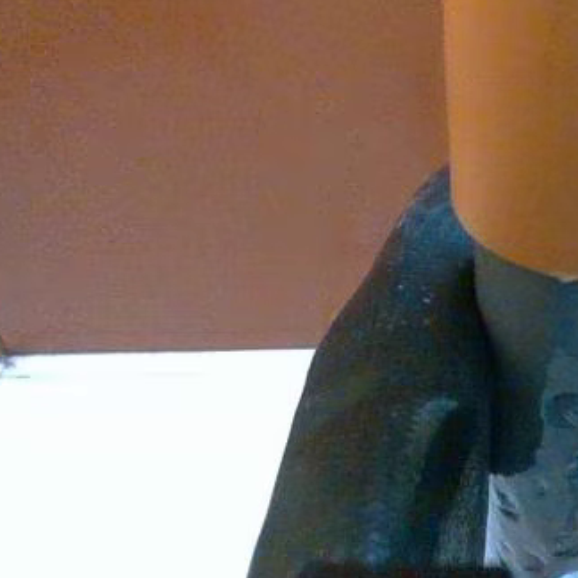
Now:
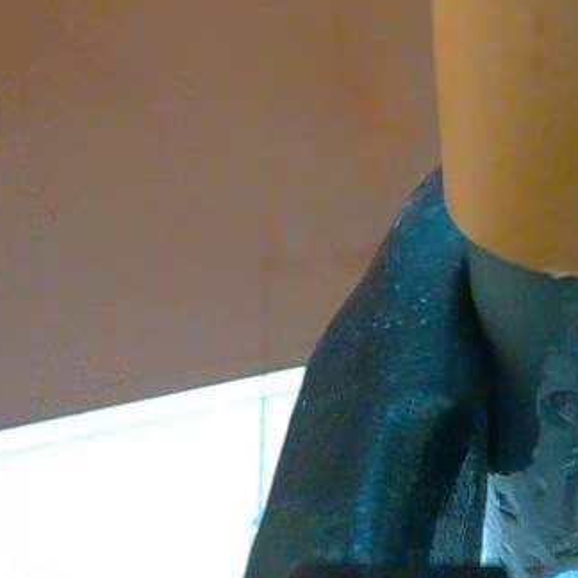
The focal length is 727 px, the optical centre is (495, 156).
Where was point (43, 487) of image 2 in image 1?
[112, 413]
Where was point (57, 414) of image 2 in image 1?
[133, 349]
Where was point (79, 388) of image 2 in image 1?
[159, 328]
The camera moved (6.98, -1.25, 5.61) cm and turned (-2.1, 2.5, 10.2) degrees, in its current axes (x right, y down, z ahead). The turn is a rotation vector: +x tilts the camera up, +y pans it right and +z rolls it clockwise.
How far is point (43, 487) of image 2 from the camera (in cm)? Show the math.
In image 1: (112, 413)
Lens distortion: too large to triangulate
Depth ≈ 84.1 cm
